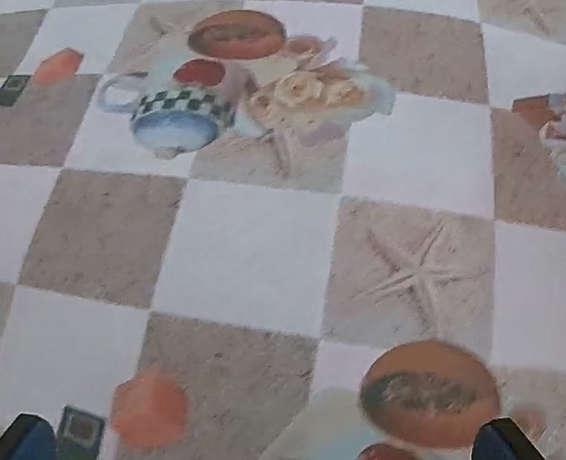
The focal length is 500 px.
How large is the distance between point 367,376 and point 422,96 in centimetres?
13.3

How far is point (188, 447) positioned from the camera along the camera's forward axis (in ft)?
0.539

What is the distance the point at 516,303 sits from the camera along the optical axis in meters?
0.181

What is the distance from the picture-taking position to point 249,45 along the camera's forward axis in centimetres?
25.0

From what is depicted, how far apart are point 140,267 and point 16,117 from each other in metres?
0.127

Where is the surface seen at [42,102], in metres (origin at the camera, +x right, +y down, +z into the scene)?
(-0.130, -0.072, 0.246)

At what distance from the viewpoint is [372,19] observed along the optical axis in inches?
9.93

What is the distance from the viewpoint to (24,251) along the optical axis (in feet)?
0.674

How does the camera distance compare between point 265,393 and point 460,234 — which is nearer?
point 265,393

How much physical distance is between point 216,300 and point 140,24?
17.4 cm

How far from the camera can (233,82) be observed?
23.9cm

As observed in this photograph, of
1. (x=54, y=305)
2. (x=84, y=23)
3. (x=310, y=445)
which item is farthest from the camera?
(x=84, y=23)

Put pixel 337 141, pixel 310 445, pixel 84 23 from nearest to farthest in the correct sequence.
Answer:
pixel 310 445, pixel 337 141, pixel 84 23

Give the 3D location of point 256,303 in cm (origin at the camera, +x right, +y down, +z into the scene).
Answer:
(-1.0, 2.8, 18.8)

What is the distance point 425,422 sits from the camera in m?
0.163

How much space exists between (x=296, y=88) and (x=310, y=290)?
101 mm

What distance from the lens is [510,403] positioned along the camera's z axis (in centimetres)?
16.4

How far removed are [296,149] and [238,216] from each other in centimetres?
4.1

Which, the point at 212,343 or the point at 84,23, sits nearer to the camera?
the point at 212,343

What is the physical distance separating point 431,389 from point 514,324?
1.69 inches

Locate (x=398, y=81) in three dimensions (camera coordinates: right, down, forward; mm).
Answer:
(56, -72, 232)

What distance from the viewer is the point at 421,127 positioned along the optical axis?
220 millimetres

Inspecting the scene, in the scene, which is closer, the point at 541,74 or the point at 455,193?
the point at 455,193
